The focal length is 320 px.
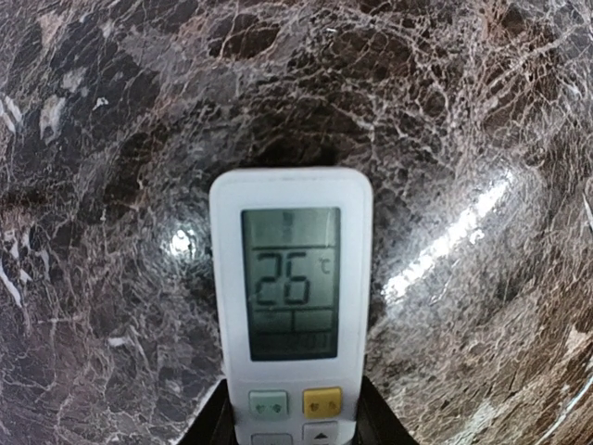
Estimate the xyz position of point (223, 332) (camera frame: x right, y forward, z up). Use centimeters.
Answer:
(-1.5, 7.2, -2.6)

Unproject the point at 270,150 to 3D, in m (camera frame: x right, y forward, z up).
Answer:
(-0.005, 0.084, 0.020)

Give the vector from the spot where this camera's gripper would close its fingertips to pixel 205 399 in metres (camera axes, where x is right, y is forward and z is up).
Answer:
(-0.033, 0.009, -0.010)

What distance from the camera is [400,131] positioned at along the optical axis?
0.081m

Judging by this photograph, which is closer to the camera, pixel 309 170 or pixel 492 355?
pixel 309 170

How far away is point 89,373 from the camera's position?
0.336 feet

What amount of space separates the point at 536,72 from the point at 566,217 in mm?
51

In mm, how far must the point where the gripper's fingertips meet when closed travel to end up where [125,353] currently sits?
63

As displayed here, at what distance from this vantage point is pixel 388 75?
0.257 feet

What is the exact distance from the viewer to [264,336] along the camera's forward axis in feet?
0.235

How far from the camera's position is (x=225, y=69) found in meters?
0.080

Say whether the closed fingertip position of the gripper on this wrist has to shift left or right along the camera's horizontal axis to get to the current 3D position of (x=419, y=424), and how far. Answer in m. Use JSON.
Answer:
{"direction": "right", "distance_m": 0.049}

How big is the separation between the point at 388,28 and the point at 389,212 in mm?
53

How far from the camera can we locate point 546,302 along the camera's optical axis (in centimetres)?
8.9

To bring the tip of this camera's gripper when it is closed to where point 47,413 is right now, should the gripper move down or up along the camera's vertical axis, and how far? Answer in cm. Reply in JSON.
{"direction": "down", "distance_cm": 4.5}

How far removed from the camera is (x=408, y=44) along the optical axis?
7.6cm

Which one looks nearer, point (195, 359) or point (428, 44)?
point (428, 44)

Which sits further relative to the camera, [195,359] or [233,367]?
[195,359]

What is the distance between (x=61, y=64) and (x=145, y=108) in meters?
0.041

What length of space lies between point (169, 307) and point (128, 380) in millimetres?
42

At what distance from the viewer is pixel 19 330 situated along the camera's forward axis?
0.101 metres

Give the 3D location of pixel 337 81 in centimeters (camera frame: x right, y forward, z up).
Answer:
(1.3, 7.9, 3.8)

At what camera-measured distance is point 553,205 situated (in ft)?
0.272

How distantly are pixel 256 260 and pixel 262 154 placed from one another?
0.031 metres
